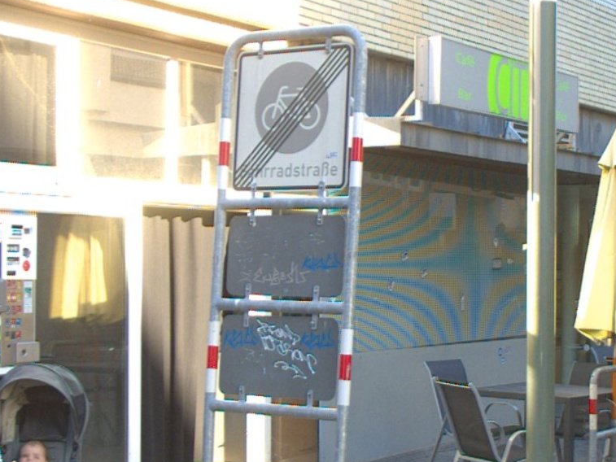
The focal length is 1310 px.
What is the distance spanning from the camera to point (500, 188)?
12.7m

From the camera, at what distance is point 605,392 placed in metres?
8.66

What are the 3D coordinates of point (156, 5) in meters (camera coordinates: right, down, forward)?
(-0.99, -1.41, 8.77)

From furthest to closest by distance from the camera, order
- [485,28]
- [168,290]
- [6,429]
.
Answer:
[485,28], [168,290], [6,429]

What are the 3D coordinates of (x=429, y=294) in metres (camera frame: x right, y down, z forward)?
(1.05, 0.52, 11.40)

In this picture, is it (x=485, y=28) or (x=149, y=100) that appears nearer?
(x=485, y=28)

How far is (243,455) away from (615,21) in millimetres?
6906

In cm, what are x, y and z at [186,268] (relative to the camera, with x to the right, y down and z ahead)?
(-90, 26, 979)

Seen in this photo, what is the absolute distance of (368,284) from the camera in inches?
414

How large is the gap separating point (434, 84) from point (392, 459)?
296 centimetres

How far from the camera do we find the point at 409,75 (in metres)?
11.1

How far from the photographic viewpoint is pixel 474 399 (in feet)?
33.9

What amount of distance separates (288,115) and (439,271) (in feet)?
20.0

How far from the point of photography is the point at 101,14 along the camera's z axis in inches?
335

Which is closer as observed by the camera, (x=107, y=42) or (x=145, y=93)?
(x=107, y=42)

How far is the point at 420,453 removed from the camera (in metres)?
11.1

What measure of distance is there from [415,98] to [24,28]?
10.4 feet

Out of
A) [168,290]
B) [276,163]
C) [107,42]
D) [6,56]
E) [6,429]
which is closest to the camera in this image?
[276,163]

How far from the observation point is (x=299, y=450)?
1006 cm

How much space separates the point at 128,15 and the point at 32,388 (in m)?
2.90

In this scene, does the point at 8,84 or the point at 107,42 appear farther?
the point at 8,84

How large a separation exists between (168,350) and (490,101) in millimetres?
3288

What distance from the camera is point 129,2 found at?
338 inches
